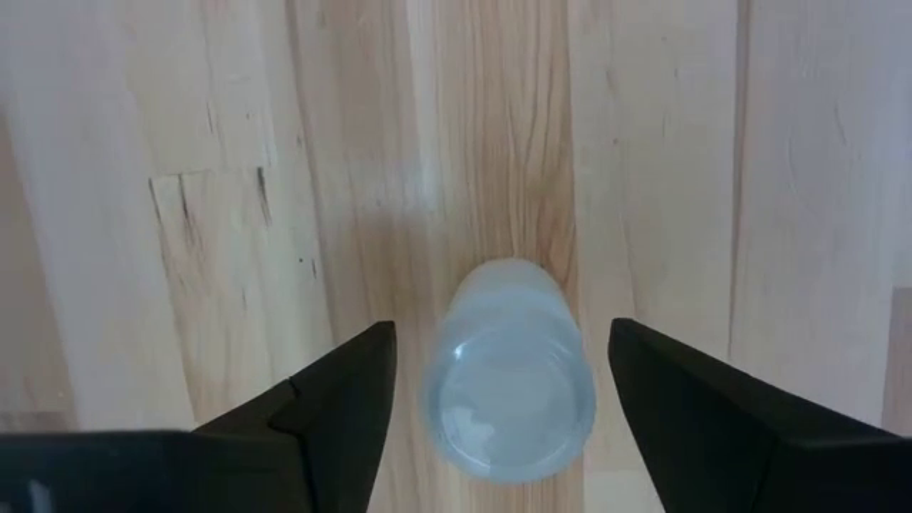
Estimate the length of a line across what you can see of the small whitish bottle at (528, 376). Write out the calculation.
True size ≈ 2.9 cm
Endpoints: (435, 349), (595, 396)
Size in the image = √((595 − 435)² + (396 − 349)²) = 167 px
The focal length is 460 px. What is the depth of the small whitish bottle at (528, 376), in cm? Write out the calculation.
Distance from the camera = focal length × true size ÷ size in the image = 460 × 2.9 ÷ 167 = 8.0 cm
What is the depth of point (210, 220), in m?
0.144
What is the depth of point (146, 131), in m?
0.141
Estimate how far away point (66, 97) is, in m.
0.142
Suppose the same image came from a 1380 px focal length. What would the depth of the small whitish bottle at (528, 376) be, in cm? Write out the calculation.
Distance from the camera = focal length × true size ÷ size in the image = 1380 × 2.9 ÷ 167 = 24.0 cm
